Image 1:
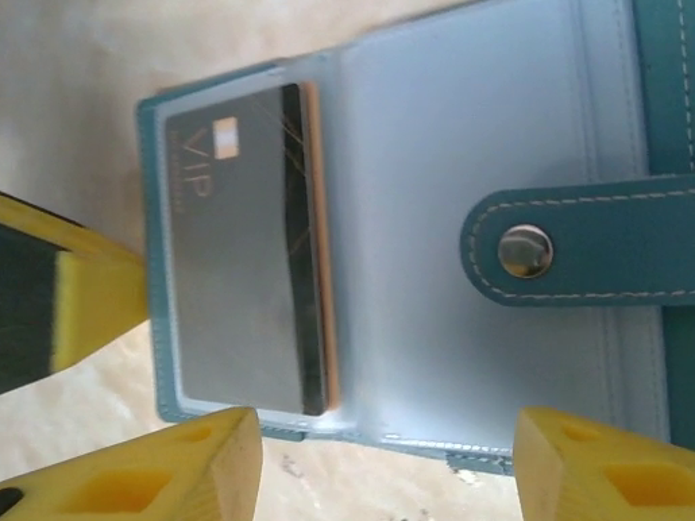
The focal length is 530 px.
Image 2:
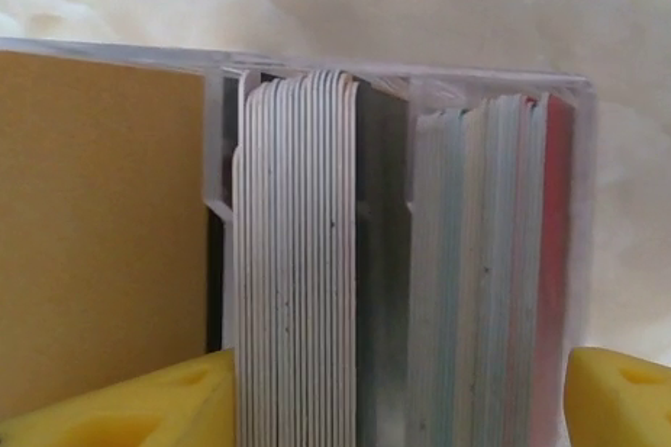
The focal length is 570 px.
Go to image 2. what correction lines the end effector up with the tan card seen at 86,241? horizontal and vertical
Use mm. left: 46, up: 27
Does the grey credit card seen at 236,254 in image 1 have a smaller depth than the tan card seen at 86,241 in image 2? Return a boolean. false
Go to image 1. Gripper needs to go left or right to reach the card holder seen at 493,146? right
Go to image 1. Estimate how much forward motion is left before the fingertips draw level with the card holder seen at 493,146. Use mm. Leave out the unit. 38
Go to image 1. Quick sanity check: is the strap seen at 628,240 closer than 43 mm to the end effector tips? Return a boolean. false
